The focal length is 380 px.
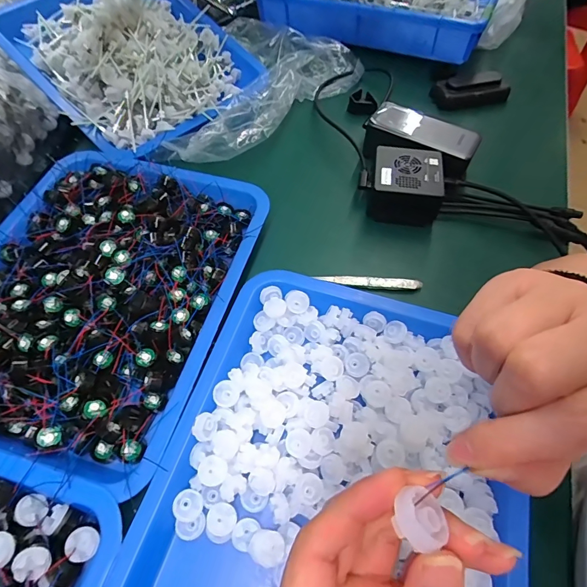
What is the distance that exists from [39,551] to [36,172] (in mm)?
408

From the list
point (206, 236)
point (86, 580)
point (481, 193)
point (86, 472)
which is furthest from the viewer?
point (481, 193)

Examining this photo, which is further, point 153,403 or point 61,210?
point 61,210

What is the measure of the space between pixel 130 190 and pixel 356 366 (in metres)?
0.303

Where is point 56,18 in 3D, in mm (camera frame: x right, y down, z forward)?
(-333, -386, 538)

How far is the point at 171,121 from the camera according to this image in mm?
479

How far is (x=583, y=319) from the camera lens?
0.125m

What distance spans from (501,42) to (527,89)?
14.7 cm

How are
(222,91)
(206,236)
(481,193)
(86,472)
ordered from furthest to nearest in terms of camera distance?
1. (222,91)
2. (481,193)
3. (206,236)
4. (86,472)

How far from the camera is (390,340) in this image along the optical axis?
0.340 m

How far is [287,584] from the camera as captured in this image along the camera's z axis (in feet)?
0.430

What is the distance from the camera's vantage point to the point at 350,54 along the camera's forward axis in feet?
1.890

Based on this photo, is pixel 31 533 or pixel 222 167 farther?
pixel 222 167

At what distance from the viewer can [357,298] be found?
34.9 cm

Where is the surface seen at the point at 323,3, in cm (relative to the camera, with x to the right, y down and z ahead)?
(4.5, -43.0, 56.1)

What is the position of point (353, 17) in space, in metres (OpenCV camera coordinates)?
(0.089, -0.408, 0.561)

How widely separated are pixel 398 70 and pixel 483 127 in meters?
0.155

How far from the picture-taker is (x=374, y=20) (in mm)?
557

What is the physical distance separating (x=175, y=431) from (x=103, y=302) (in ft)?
0.420

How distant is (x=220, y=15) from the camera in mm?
615

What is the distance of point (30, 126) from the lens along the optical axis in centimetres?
44.5

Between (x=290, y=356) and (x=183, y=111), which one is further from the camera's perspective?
(x=183, y=111)

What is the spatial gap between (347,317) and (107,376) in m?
0.211
